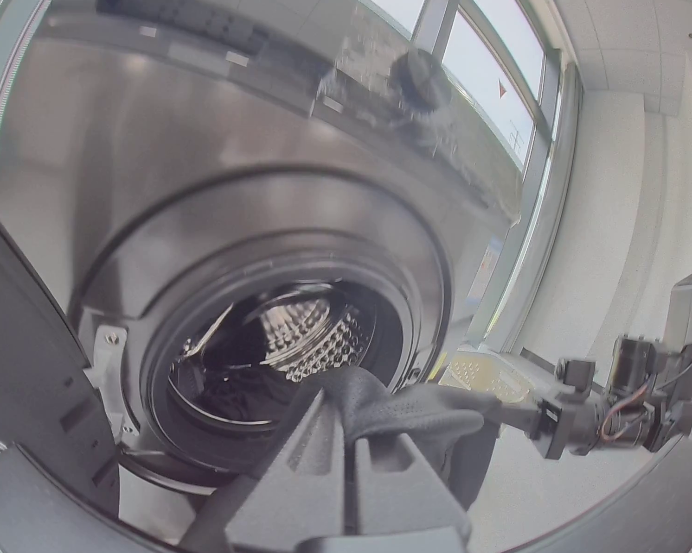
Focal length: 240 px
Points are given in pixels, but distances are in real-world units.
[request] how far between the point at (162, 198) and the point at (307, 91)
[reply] 0.116 m
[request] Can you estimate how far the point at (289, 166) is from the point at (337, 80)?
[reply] 0.070 m
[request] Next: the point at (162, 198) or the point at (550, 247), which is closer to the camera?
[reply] the point at (162, 198)
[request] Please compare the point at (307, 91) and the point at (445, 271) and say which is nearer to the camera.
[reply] the point at (307, 91)
